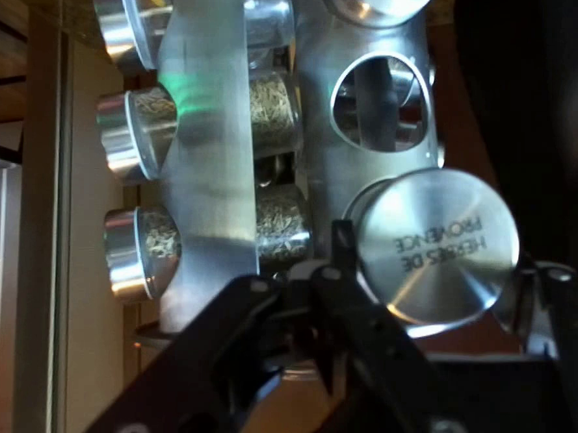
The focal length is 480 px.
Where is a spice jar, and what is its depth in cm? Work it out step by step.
Location: (439, 251)
Edge pixels: (410, 172), (465, 322)
Apparent size = sqrt((465 - 410)^2 + (322 - 172)^2) = 160 px
Physical size ≈ 4.7 cm
Depth = focal length * physical size / apparent size = 480 * 4.7 / 160 = 14.1 cm
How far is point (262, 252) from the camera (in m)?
0.198
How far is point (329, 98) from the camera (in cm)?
20.0
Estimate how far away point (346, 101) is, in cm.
20.7
